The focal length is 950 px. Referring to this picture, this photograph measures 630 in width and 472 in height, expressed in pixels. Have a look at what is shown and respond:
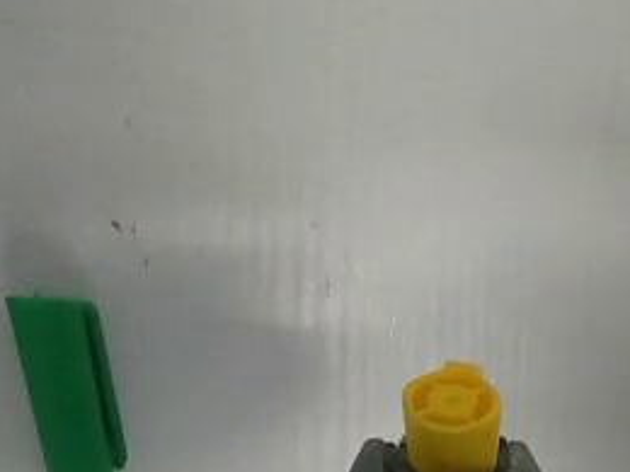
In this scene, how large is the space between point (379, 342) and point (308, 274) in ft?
0.068

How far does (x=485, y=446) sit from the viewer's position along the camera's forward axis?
0.116 metres

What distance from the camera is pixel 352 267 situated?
0.195m

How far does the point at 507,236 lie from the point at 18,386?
0.333 ft

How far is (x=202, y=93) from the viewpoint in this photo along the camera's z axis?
186mm

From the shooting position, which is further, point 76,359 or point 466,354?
point 466,354

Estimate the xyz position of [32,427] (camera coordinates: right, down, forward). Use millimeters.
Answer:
(-51, 35, 179)

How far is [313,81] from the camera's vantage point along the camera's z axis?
0.627 ft

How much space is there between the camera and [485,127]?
0.201 metres

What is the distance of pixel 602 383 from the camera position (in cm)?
21.2

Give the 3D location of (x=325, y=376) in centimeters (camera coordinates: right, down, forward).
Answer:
(0.2, 2.9, 19.4)

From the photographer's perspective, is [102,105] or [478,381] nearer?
[478,381]

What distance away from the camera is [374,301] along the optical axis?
196 millimetres

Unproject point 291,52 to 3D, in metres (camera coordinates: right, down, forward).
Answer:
(-0.004, -0.035, 0.190)

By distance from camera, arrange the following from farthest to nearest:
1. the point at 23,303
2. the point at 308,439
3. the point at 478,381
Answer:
the point at 308,439, the point at 23,303, the point at 478,381

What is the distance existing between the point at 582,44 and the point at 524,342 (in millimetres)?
66

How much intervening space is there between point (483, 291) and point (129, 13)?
88 mm

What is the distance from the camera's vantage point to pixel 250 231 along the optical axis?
0.189 meters

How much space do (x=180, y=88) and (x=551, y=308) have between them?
91mm

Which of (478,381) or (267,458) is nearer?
(478,381)

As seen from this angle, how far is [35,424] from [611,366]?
0.406ft

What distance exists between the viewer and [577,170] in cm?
20.8

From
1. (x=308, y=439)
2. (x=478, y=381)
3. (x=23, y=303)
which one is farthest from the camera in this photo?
(x=308, y=439)
